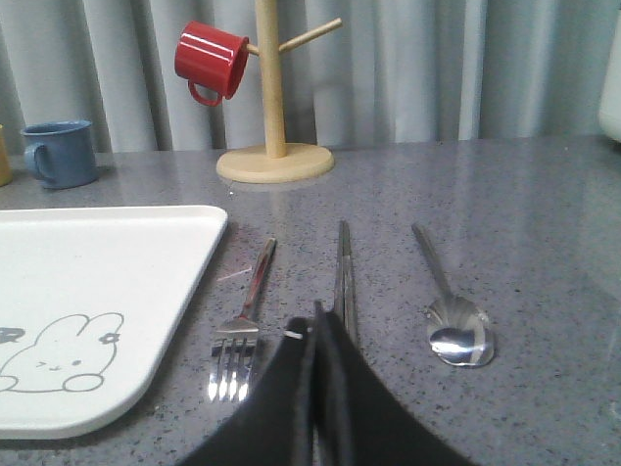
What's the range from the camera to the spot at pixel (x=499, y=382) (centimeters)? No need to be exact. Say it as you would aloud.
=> twenty-four centimetres
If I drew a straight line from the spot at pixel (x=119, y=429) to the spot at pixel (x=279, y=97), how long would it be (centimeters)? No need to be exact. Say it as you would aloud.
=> forty-four centimetres
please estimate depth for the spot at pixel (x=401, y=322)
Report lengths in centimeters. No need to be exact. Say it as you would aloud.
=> twenty-nine centimetres
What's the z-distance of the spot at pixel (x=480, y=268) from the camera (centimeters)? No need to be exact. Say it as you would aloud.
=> thirty-five centimetres
